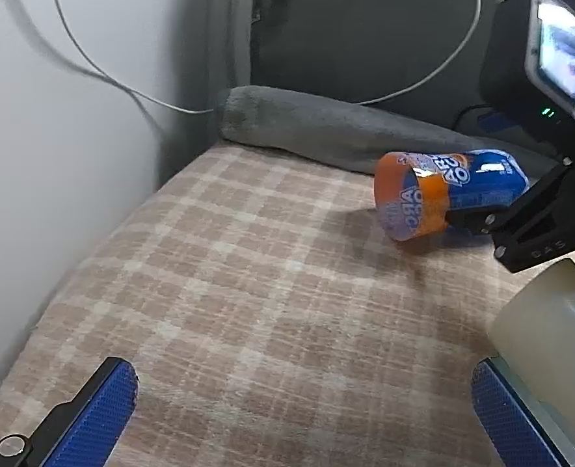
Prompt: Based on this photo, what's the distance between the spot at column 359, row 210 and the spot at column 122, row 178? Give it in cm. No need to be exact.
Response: Estimated: 21 cm.

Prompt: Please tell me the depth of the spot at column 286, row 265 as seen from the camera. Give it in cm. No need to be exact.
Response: 26 cm from the camera.

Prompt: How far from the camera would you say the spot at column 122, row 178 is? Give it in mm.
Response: 335 mm or so.

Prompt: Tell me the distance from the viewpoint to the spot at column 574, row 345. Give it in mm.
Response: Roughly 157 mm from the viewpoint.

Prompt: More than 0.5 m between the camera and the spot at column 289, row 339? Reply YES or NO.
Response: NO.

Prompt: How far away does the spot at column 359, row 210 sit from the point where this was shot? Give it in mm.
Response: Depth: 317 mm.

